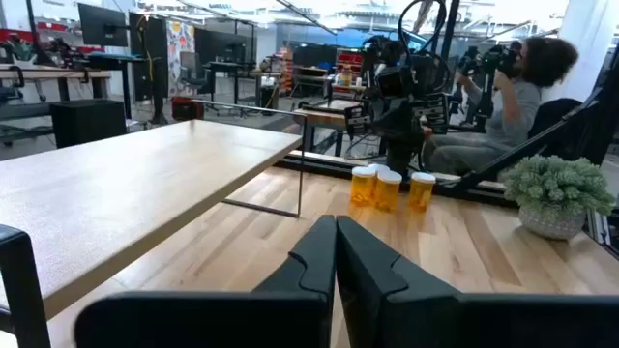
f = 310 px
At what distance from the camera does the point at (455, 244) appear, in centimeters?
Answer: 49.4 cm
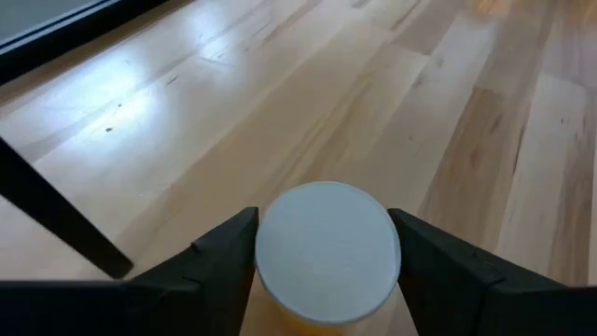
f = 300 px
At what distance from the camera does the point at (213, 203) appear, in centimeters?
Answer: 19.5 cm
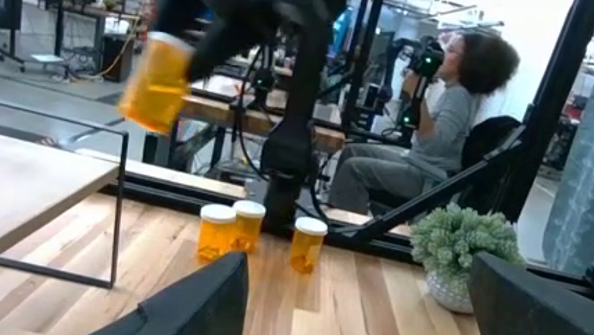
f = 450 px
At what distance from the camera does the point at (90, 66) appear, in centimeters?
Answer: 470.1 cm
